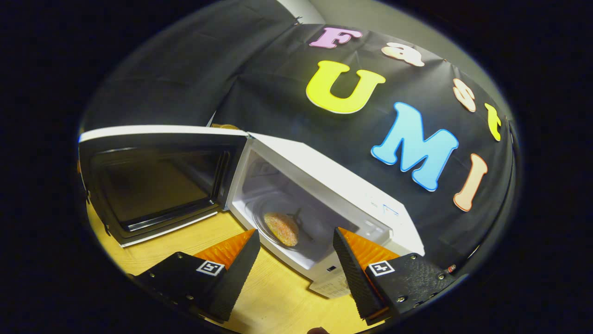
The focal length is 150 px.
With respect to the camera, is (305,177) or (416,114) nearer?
(305,177)

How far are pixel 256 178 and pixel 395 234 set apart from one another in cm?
36.9

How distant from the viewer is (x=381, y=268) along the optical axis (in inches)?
2.29

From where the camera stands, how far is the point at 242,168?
0.327m

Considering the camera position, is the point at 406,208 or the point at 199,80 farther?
the point at 199,80

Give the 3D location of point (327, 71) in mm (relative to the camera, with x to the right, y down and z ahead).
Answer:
(155, -563, 576)

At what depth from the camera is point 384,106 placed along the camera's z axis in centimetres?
48.7

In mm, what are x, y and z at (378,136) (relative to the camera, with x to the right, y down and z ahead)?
(328, -156, 514)

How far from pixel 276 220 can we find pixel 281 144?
0.690ft

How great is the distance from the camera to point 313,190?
0.229 m

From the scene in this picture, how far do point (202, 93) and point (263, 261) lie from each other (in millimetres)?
1027

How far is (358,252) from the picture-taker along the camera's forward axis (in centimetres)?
9.1

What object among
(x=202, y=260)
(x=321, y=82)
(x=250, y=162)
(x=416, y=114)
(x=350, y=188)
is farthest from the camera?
(x=321, y=82)

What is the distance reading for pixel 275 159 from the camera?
0.893ft

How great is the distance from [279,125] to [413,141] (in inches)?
24.84

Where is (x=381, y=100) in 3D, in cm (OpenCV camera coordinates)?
(36.1, -33.9, 49.0)

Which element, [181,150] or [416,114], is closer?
[181,150]

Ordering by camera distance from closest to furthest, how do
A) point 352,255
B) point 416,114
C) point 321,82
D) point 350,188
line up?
1. point 352,255
2. point 350,188
3. point 416,114
4. point 321,82

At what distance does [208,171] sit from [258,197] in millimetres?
194

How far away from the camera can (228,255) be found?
8.6 centimetres

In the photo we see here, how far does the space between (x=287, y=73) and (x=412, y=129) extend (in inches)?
27.60

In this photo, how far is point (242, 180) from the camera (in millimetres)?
350

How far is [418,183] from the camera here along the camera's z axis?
0.439m
